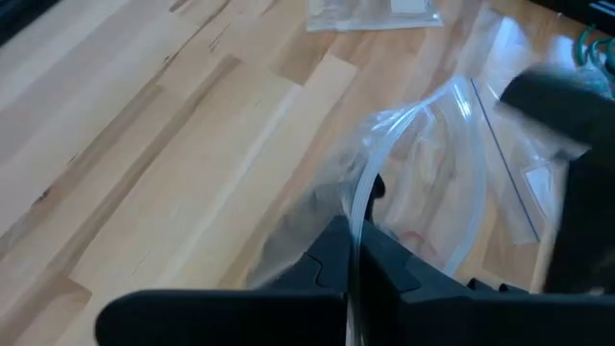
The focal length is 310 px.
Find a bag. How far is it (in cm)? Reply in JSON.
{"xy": [333, 14], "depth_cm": 35.9}
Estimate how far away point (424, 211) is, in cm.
27.4
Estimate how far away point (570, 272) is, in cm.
15.0
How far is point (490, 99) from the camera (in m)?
0.333
